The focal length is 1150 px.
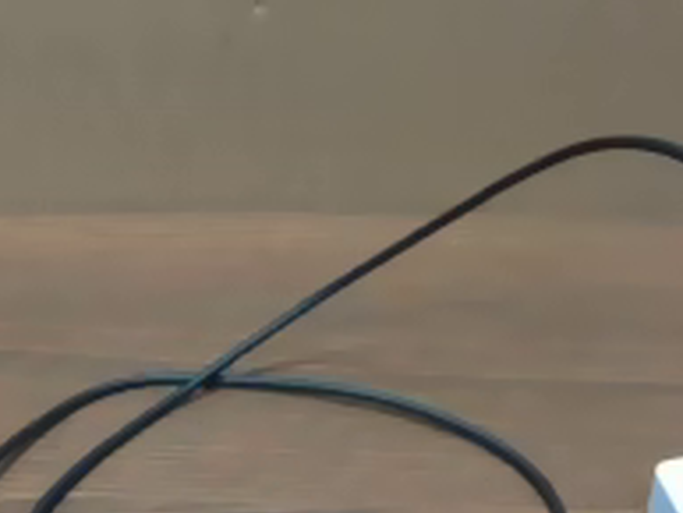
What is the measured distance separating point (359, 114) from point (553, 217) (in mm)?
116

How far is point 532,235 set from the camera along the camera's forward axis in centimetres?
62.8

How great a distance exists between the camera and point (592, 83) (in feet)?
2.063

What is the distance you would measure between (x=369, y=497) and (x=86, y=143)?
0.946 ft

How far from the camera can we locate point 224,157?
629 millimetres

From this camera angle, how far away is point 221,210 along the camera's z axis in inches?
25.26

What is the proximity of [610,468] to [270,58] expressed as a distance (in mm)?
275

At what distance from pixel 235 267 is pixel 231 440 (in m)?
0.148

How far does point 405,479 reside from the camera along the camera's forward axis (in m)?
0.431

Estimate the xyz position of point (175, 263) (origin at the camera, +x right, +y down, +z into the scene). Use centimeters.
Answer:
(-8.5, 0.4, 57.9)

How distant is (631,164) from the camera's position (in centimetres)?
65.0

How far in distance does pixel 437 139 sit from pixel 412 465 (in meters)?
0.240

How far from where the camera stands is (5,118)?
0.610 m

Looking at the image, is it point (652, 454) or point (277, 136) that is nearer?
point (652, 454)

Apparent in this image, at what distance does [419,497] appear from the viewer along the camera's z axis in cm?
42.3

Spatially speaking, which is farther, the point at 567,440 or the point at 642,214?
the point at 642,214

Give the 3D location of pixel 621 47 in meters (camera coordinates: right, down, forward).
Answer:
(0.136, -0.106, 0.622)

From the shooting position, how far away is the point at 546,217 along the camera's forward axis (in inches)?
25.51

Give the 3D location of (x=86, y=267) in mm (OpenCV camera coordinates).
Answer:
(-128, 5, 570)

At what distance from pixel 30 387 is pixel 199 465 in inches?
3.49

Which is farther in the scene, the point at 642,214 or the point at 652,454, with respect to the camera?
the point at 642,214
